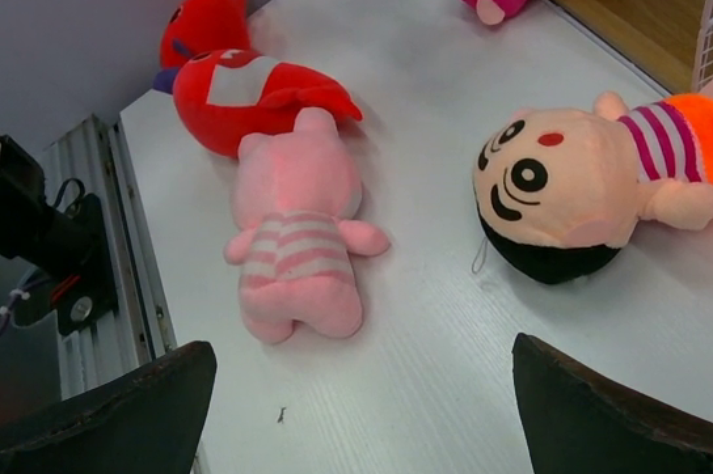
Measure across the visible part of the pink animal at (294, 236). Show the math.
Actual size ~ 11.2 cm
Edges: (232, 264), (356, 209)
Size in pixels = sqrt((356 - 232)**2 + (264 - 209)**2) = 136 px
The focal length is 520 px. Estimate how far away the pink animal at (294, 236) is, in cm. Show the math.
Distance = focal length * actual size / size in pixels = 520 * 11.2 / 136 = 42.8 cm
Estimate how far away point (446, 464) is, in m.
0.327
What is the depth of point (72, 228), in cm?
54.9
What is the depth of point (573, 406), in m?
0.101
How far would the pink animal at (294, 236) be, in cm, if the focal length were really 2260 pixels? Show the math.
Distance = focal length * actual size / size in pixels = 2260 * 11.2 / 136 = 186.1 cm
